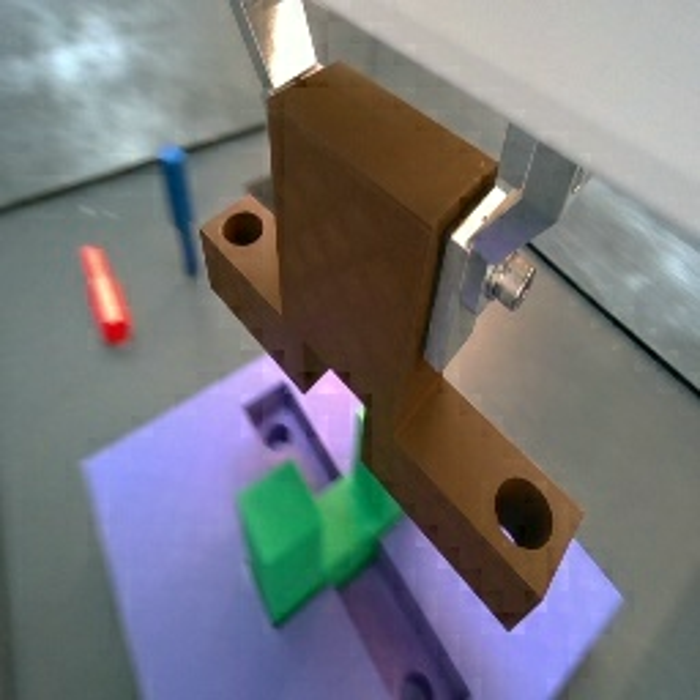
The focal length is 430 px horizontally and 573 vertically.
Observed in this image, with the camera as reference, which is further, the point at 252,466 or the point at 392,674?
the point at 252,466

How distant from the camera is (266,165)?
1.868 ft

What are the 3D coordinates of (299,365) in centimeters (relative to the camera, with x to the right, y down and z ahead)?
(-1.9, 0.4, 19.4)

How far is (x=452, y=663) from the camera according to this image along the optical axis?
218mm

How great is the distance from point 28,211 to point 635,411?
0.65 meters

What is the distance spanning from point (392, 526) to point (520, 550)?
11.9 cm

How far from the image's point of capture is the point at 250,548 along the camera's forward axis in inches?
8.25

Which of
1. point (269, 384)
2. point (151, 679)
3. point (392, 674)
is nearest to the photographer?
point (151, 679)

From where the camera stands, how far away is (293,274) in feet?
0.54

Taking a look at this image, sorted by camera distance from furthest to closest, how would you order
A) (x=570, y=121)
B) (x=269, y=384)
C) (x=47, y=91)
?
(x=47, y=91) → (x=269, y=384) → (x=570, y=121)

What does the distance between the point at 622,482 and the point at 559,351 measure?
108 millimetres

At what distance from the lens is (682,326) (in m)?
0.40

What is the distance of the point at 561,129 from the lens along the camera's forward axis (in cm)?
6.4

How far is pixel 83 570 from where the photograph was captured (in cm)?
28.3

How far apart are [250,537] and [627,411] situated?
34.6cm

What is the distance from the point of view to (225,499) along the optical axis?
25.7 centimetres

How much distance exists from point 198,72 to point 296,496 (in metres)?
0.53

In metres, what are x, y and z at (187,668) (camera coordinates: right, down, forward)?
(-0.076, 0.117, 0.209)

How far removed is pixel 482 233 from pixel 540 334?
0.35 meters

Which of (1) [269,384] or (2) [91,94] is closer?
(1) [269,384]

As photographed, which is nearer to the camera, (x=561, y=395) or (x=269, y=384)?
(x=269, y=384)

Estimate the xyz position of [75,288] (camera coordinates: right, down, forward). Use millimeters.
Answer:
(-269, -49, 428)

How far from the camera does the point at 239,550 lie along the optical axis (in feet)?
0.79
